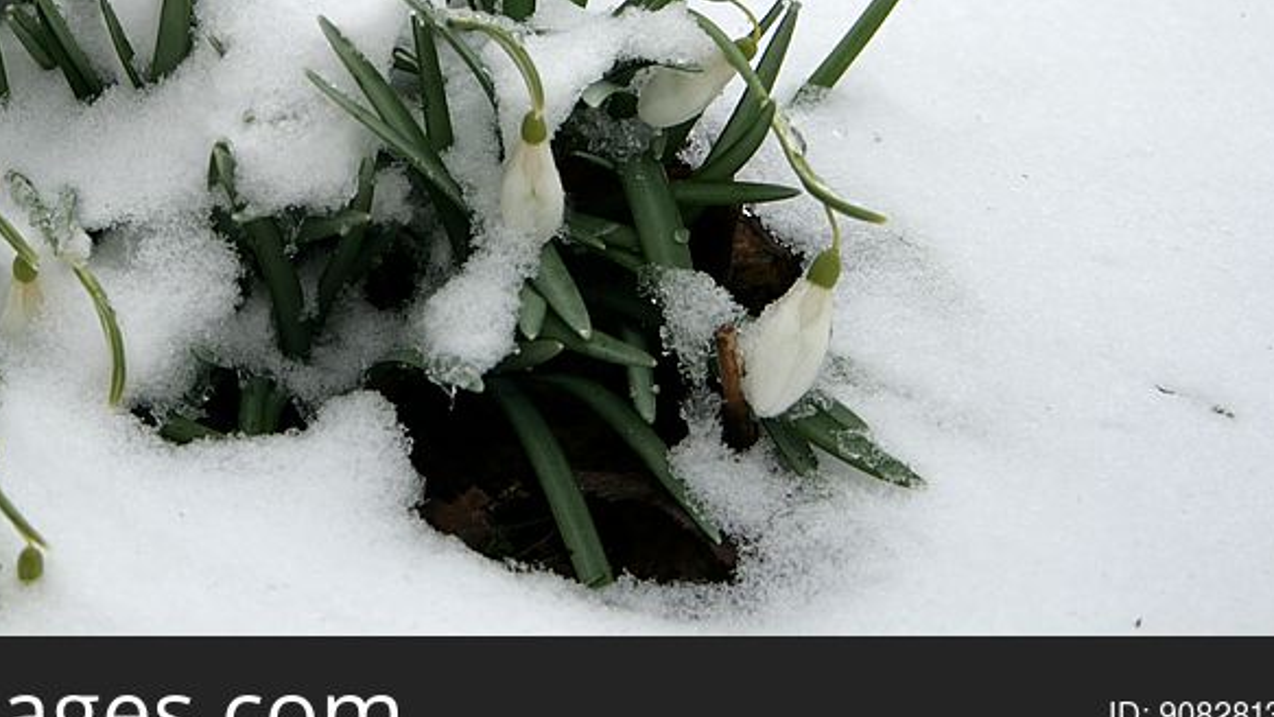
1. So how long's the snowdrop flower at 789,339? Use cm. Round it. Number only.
3
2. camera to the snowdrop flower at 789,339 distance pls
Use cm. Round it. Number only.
39
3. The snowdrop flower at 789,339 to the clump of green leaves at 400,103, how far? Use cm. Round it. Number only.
7
